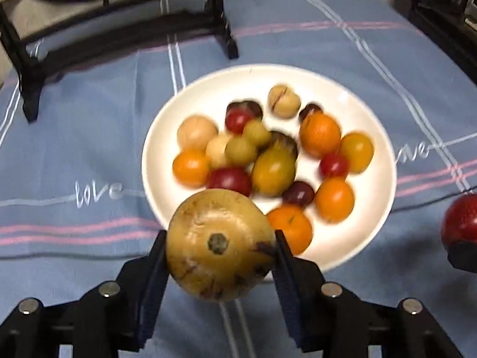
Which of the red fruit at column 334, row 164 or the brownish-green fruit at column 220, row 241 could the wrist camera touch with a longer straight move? The red fruit.
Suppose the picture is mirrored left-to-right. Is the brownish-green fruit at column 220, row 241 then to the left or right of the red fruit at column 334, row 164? Right.
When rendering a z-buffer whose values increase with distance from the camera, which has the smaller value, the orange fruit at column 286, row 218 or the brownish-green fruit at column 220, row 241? The brownish-green fruit.
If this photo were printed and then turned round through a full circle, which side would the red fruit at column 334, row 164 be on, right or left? Right.
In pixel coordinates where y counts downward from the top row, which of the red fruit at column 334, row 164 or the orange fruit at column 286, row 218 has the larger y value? The orange fruit.
